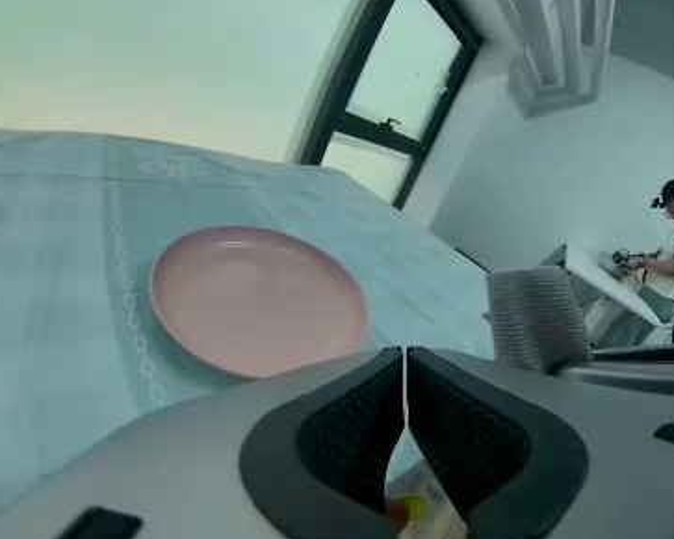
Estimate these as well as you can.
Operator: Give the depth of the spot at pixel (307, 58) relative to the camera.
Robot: 96 cm.
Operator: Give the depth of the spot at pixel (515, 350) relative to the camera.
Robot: 12 cm.
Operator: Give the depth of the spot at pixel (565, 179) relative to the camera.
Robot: 171 cm.
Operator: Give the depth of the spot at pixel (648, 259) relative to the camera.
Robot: 112 cm.
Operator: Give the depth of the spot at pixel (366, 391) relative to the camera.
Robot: 10 cm.
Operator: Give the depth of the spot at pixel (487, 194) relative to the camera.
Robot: 217 cm.
